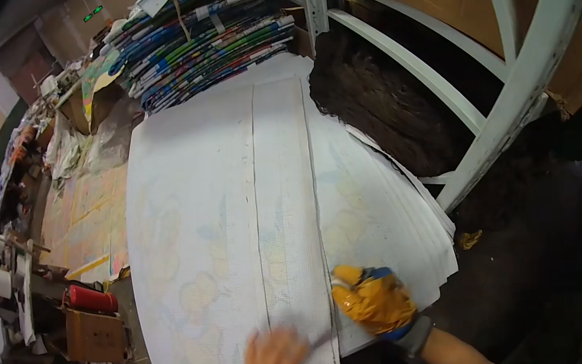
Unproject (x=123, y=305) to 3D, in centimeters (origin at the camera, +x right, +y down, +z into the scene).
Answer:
(-111.6, 74.1, 115.5)

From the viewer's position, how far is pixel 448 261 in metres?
0.352

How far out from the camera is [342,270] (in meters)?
0.302

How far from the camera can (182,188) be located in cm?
46.3

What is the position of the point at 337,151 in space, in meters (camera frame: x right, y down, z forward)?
(0.090, -0.060, 0.468)

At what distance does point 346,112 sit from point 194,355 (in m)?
0.529

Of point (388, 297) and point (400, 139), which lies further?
point (400, 139)

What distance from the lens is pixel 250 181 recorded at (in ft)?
1.461

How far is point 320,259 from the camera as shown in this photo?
1.203 feet

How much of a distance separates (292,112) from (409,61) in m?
0.271

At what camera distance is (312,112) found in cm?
52.2

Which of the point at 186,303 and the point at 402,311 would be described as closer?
the point at 402,311

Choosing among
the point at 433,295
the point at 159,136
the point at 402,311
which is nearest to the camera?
the point at 402,311

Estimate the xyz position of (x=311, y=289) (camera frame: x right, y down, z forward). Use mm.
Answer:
(30, 162, 344)

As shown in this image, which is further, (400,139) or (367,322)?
(400,139)

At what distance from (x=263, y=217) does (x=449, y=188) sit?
317 mm

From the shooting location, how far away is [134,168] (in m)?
0.548

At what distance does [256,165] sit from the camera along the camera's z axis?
46.3cm

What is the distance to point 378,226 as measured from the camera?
384 millimetres

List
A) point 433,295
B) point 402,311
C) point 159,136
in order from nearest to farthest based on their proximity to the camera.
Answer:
point 402,311 → point 433,295 → point 159,136

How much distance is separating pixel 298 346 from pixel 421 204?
0.317m

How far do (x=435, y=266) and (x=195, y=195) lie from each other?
45.8 cm

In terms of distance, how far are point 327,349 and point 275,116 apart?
1.517 ft
